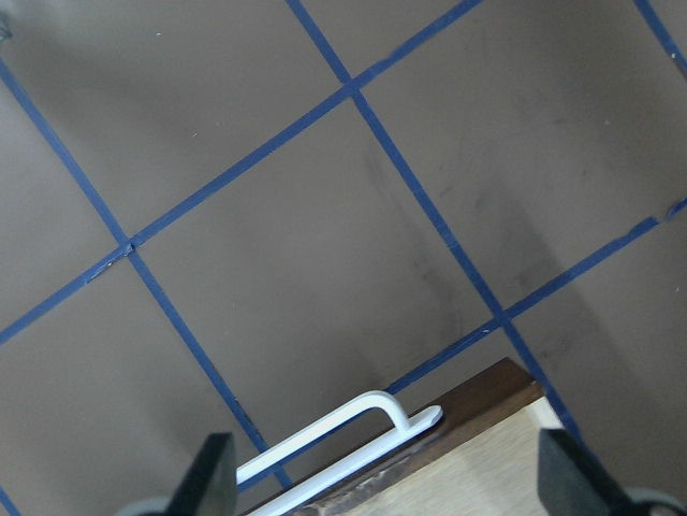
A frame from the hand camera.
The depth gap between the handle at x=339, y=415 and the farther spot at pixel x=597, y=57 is 0.116 m.
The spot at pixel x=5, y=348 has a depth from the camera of 0.463 m.
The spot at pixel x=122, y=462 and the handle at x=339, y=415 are 0.281 m apart.
